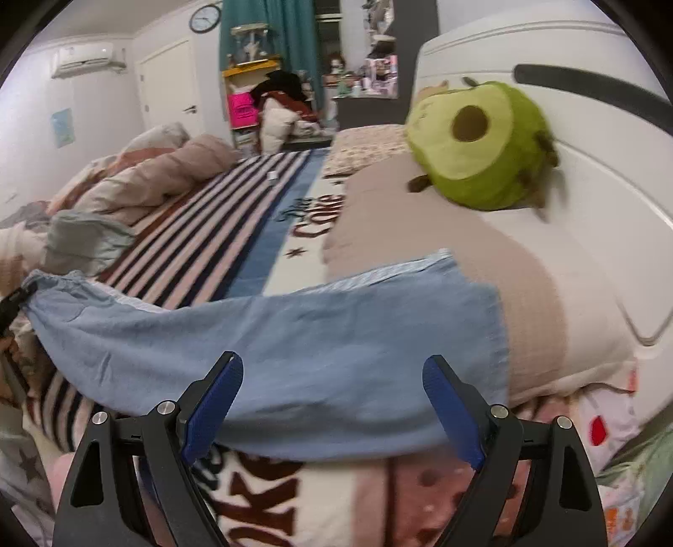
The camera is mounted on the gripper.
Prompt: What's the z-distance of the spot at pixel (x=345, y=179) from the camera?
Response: 31.0 inches

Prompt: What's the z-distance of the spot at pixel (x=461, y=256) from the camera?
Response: 11.2 inches

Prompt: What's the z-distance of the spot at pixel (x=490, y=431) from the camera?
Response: 2.4 inches

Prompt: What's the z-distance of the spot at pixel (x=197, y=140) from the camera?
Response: 35.0 inches

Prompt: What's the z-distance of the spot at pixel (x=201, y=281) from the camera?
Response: 18.0 inches

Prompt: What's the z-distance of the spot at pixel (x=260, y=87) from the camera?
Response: 64.4 inches

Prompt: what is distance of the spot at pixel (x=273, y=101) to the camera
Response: 63.3 inches

